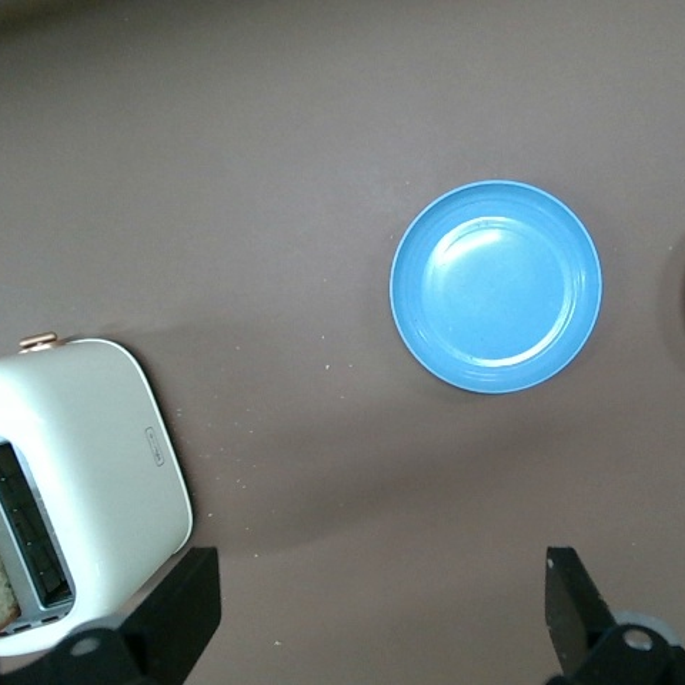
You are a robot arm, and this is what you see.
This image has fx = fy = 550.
**Question:** To grab the white toaster, should the operator jog the gripper to the left or right, as seen in the camera image?
**Answer:** left

**Question:** What sign is the blue plate @ 495,277's horizontal offset from centre if rightward counts as positive, negative or positive?
**Answer:** positive

